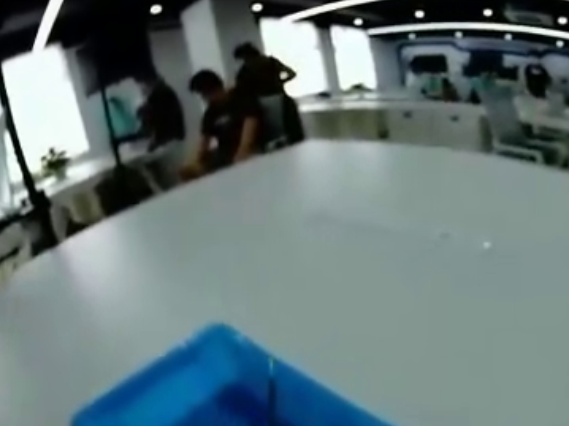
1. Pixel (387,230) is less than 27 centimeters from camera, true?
No.
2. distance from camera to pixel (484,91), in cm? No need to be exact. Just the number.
154
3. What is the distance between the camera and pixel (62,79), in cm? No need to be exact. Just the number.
322
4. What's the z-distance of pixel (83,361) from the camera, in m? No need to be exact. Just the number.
0.26
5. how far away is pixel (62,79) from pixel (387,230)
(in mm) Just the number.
4307
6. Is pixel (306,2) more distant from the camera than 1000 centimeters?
No.
